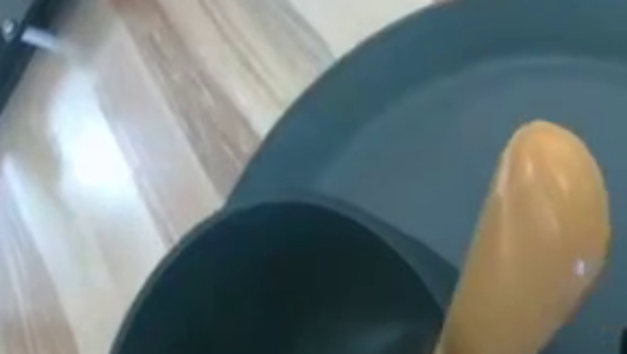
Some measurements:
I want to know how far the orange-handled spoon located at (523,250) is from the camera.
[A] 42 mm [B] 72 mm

[B] 72 mm

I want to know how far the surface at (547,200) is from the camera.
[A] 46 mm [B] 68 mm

[B] 68 mm

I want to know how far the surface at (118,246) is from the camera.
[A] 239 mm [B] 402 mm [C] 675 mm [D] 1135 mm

[B] 402 mm

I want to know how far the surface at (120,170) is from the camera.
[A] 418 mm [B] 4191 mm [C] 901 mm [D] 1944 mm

[A] 418 mm

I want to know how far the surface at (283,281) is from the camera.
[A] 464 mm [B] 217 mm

[B] 217 mm

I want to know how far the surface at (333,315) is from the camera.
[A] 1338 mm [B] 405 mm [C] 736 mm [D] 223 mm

[D] 223 mm

